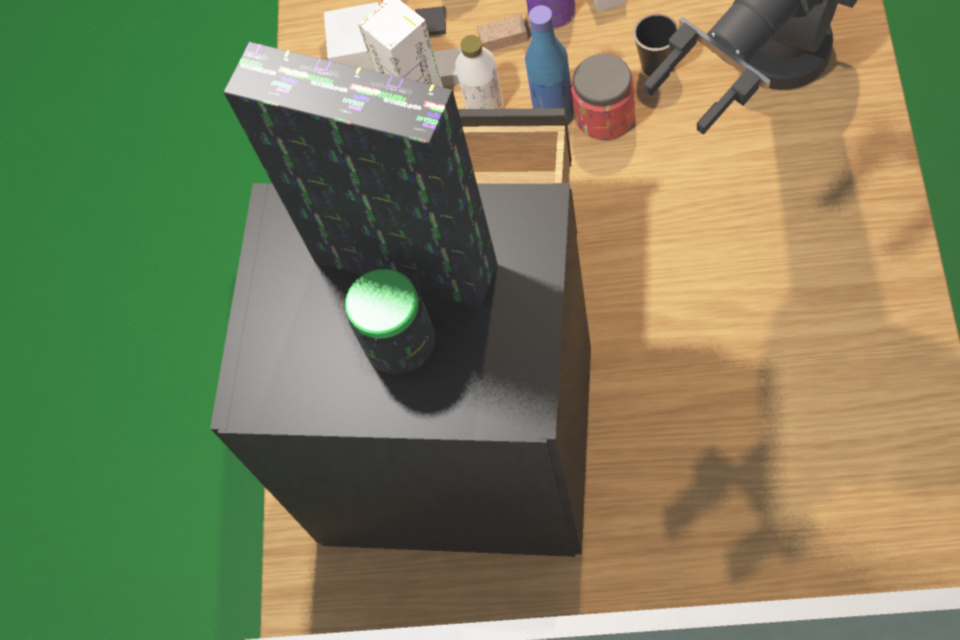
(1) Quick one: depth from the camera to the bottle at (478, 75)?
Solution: 1.80 metres.
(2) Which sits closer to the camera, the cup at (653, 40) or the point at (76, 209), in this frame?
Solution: The cup at (653, 40).
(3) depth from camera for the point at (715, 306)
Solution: 1.72 metres.
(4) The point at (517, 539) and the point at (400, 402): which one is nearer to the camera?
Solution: The point at (400, 402).
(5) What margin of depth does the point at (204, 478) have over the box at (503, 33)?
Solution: 0.46 metres.
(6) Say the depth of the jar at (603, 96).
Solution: 1.77 metres.
